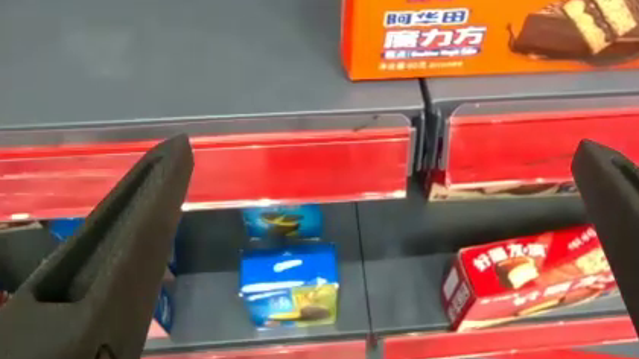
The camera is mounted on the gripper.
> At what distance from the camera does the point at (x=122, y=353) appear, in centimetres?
Approx. 9.0cm.
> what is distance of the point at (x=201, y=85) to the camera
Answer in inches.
Approx. 10.3in.
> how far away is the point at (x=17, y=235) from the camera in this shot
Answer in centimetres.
Approx. 66.6cm.
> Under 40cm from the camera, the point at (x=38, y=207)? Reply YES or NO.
YES.
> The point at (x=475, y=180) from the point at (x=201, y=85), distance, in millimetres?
Approx. 155mm.
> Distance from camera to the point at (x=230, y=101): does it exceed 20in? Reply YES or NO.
NO.
